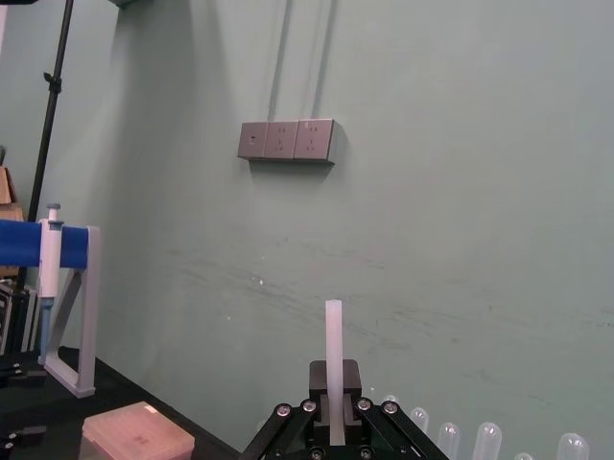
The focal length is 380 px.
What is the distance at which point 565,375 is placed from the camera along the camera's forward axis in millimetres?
560

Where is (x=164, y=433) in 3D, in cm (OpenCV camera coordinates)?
(-18.3, 24.7, 46.8)

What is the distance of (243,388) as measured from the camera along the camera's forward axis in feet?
2.961

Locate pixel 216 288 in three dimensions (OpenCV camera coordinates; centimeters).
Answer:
(-24.5, 13.7, 98.2)

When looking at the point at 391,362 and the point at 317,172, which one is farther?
the point at 317,172

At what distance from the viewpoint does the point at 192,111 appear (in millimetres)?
1100

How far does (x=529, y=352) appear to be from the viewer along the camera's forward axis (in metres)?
0.589

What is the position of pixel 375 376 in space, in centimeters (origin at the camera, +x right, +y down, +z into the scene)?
(12.4, 26.9, 72.3)

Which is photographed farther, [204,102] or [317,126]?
[204,102]

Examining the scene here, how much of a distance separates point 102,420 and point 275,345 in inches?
16.91

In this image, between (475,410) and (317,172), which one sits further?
(317,172)

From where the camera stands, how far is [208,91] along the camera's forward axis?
3.502 ft

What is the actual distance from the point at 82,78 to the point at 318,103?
119.5 centimetres

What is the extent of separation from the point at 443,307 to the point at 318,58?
610 mm

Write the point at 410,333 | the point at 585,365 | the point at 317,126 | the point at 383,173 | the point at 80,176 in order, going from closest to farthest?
the point at 585,365 < the point at 410,333 < the point at 383,173 < the point at 317,126 < the point at 80,176

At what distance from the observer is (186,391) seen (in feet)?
3.317

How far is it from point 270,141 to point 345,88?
20.7cm

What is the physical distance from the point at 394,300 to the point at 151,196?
839mm

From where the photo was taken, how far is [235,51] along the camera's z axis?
3.349 feet

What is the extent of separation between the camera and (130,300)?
3.897 feet

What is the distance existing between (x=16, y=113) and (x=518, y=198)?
89.55 inches

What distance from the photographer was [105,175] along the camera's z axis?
1343 mm

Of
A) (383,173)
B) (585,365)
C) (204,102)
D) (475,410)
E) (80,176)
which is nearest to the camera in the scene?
(585,365)
